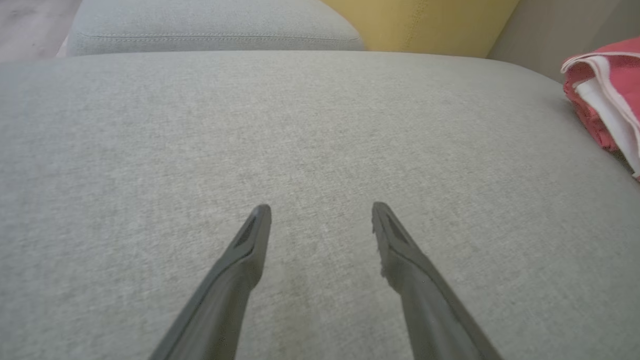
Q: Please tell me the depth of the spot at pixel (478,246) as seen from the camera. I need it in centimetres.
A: Roughly 15.0 cm from the viewpoint.
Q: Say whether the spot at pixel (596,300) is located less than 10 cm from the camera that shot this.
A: no
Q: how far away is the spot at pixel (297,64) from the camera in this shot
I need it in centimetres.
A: 29.8 cm, roughly.
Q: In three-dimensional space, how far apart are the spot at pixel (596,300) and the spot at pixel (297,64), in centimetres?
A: Straight line: 32.0 cm.
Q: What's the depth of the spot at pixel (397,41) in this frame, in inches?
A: Maybe 22.0 in.
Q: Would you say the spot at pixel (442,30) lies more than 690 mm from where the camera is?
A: no
